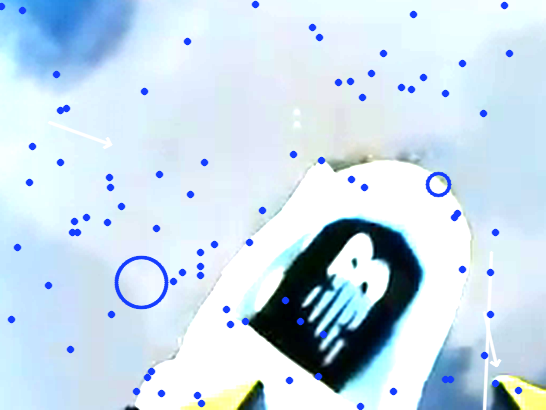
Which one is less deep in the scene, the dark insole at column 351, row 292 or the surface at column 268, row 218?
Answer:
The dark insole at column 351, row 292 is the nearer one.
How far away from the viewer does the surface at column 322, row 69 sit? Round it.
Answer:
Depth: 26 cm.
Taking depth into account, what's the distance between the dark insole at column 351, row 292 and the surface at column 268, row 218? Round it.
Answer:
Roughly 7 cm.
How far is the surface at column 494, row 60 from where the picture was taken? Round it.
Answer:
Somewhere near 25 cm.
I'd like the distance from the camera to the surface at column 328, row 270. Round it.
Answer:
Depth: 21 cm.
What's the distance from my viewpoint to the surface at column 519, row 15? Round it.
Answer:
Looks like 25 cm.
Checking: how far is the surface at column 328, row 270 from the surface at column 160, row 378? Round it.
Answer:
Estimated: 12 cm.
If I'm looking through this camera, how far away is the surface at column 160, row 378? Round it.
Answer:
I'd estimate 24 cm.
